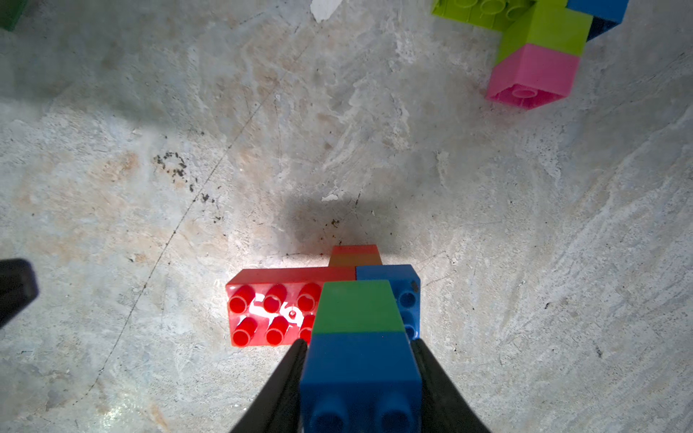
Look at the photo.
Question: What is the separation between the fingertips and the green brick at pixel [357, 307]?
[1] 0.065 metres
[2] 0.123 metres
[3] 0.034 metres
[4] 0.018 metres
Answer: [4]

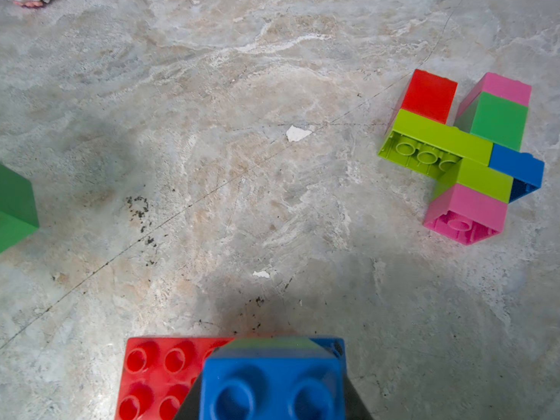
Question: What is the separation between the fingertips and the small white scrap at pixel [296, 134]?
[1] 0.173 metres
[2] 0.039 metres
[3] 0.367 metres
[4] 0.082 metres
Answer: [1]

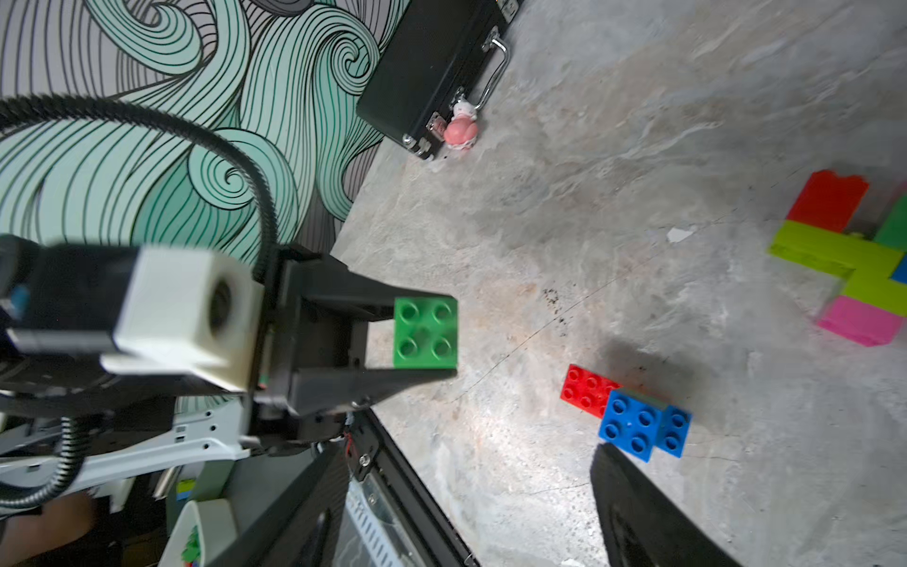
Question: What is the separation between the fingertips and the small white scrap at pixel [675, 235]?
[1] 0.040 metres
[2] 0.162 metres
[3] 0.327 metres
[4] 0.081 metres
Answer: [3]

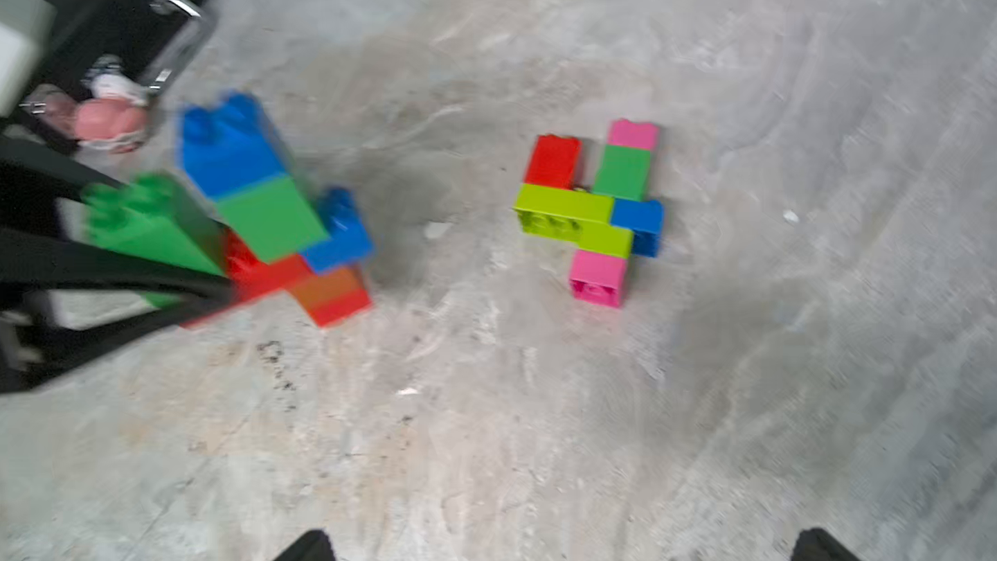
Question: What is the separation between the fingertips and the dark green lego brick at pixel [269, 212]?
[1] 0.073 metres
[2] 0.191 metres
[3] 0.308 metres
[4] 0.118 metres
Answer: [2]

